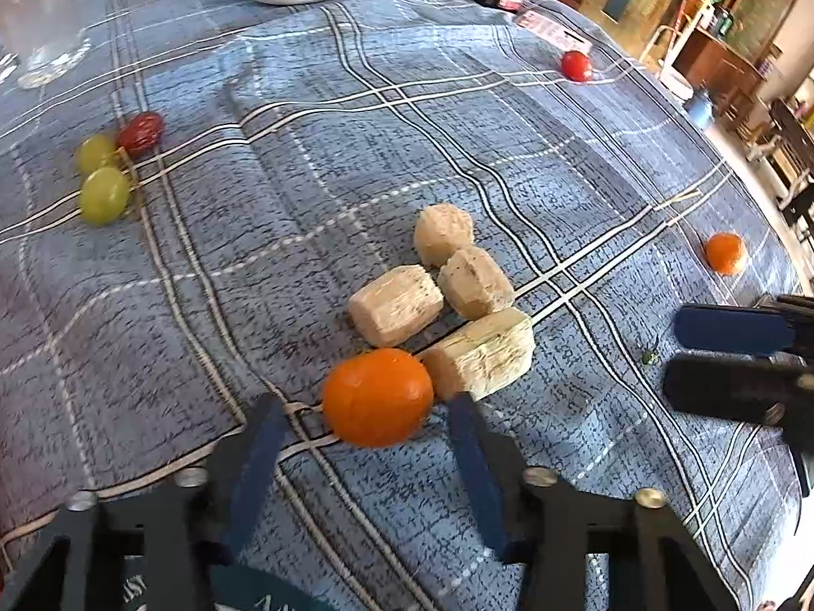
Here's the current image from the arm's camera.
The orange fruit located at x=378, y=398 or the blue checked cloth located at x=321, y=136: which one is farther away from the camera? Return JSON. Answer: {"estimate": "blue checked cloth"}
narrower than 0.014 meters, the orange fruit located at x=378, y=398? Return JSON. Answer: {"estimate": false}
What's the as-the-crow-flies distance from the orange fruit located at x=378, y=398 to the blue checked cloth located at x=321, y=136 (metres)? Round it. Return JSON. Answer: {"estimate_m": 0.14}
